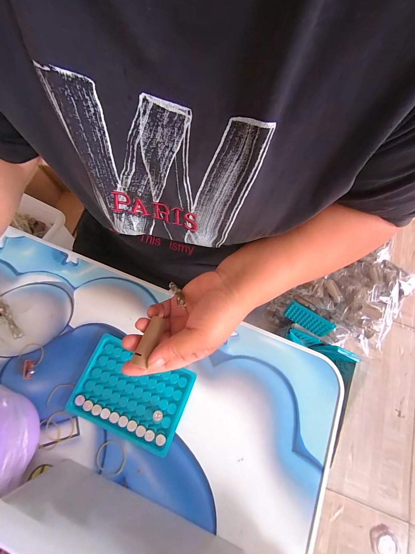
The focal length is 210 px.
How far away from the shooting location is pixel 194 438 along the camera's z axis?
0.254 m

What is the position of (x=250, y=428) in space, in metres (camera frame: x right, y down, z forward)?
(0.052, 0.181, 0.256)

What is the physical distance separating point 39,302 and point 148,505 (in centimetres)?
27.7

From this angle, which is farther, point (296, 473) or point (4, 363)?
point (4, 363)

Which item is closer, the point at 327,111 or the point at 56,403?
the point at 327,111

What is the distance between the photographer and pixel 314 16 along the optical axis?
0.107 m

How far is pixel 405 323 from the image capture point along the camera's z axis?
815 mm

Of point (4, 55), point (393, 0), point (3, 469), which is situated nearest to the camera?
point (393, 0)

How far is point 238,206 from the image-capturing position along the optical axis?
0.179m

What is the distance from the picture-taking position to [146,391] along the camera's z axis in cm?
26.3

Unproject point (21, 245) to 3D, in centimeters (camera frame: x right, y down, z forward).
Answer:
(-27.6, -4.6, 31.6)

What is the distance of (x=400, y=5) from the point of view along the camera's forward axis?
9.8cm

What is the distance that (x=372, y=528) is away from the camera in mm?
648

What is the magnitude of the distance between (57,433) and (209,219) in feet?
0.996

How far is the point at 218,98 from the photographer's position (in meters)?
0.150

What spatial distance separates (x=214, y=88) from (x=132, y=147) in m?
0.074

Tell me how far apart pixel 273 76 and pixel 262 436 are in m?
0.337

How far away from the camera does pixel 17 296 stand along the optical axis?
0.298 m

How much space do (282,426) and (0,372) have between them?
0.359 m

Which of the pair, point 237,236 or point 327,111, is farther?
point 237,236

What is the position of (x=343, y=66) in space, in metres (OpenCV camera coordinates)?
(0.075, -0.116, 0.118)

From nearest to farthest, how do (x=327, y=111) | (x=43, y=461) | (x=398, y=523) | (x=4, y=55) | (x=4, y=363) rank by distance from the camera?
(x=327, y=111) → (x=4, y=55) → (x=43, y=461) → (x=4, y=363) → (x=398, y=523)

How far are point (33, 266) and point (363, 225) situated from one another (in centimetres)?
42.7
